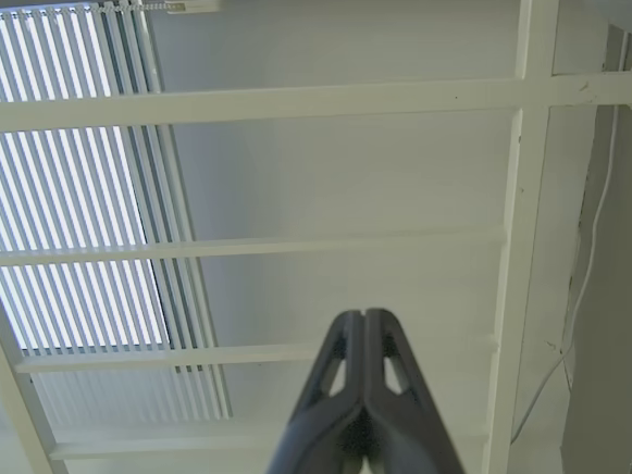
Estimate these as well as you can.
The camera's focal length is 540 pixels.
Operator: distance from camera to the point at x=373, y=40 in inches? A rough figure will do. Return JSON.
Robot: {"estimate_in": 35}
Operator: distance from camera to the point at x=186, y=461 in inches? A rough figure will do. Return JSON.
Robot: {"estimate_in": 42}
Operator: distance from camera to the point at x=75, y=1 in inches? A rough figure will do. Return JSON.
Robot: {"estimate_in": 32}
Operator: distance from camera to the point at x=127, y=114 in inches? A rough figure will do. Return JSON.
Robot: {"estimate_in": 28}
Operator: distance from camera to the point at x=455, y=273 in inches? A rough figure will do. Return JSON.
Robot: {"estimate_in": 41}
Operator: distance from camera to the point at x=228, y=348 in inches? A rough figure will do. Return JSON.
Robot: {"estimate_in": 41}
